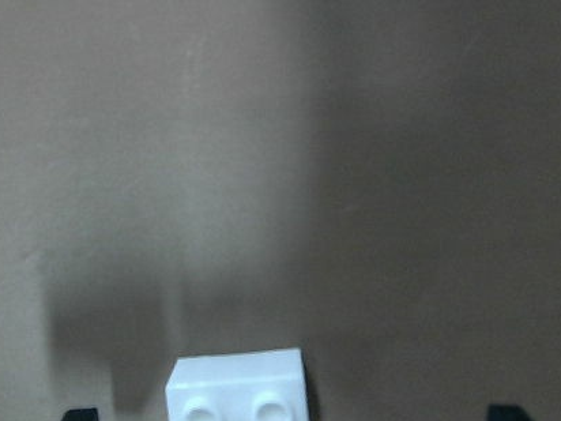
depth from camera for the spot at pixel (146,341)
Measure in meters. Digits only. 0.168
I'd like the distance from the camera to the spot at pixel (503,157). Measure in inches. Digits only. 6.4
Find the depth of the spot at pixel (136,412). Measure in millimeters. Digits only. 170
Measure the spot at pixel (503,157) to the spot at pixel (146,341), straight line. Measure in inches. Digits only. 4.1
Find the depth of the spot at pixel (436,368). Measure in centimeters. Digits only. 16.9
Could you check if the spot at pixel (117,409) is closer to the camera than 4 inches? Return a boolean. false
